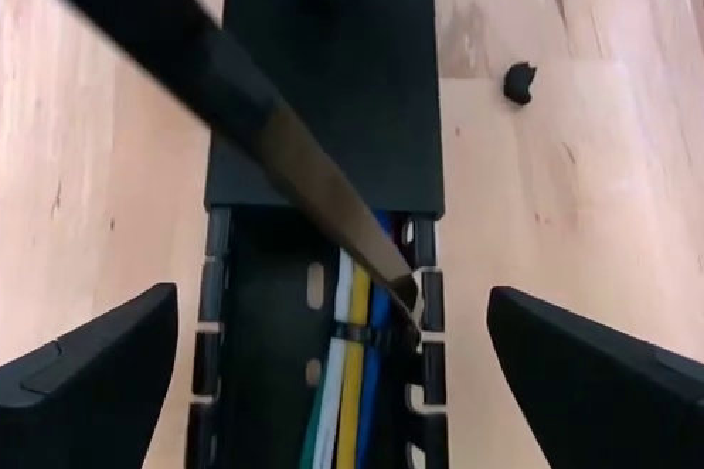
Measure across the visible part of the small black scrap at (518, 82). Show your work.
Physical size ≈ 1.4 cm
Opposite edges: (514, 102), (523, 62)
Apparent size = √((523 − 514)² + (102 − 62)²) = 41 px
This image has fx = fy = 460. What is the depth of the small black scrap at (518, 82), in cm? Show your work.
Distance = focal length × physical size / apparent size = 460 × 1.4 / 41 = 15.7 cm
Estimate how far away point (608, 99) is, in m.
0.16
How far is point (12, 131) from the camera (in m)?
0.15
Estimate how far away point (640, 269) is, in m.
0.14
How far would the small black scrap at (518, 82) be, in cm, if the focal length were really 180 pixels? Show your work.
Distance = focal length × physical size / apparent size = 180 × 1.4 / 41 = 6.1 cm
